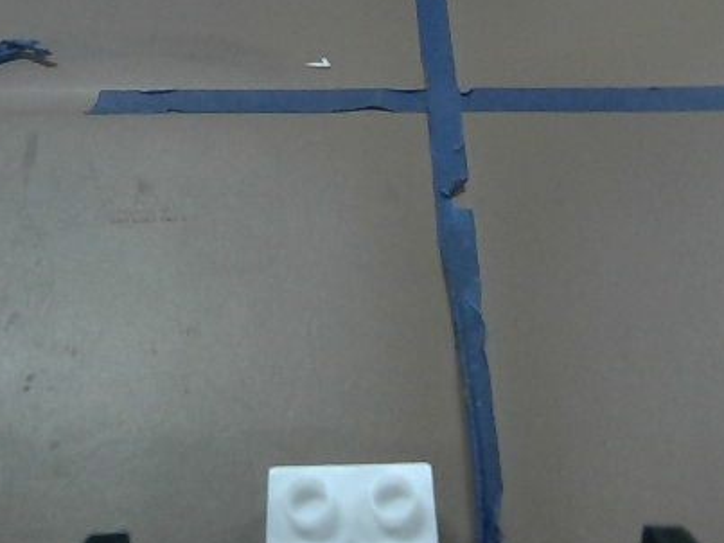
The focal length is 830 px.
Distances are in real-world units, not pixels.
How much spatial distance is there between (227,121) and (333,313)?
0.075 metres

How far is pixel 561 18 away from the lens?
27.2cm

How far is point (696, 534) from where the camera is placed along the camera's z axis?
177 mm

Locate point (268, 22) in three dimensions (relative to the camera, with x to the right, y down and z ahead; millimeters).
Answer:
(-31, -82, 271)

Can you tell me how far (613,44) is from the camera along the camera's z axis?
26.4cm

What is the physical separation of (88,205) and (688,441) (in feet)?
0.533

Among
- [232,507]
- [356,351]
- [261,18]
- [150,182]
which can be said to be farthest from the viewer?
[261,18]

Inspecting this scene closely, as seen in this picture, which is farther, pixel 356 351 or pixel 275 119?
pixel 275 119

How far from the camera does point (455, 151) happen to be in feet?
0.780

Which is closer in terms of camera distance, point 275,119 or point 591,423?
point 591,423

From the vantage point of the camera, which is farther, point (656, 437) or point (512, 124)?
point (512, 124)

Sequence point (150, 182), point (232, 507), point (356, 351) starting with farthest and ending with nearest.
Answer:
point (150, 182) > point (356, 351) > point (232, 507)

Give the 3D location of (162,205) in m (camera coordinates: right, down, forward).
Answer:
(-0.055, -0.018, 0.227)

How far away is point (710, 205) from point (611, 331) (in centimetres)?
5.2

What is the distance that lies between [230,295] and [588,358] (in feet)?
0.291

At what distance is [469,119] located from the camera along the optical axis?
0.245m

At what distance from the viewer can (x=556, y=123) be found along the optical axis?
0.245m

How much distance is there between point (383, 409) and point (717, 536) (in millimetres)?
74

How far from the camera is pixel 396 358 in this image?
0.200 metres

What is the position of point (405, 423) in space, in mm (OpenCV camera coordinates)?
(10, 34, 191)

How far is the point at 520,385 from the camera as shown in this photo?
19.6cm

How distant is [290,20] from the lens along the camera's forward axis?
271 millimetres

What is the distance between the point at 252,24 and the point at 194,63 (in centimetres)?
2.6
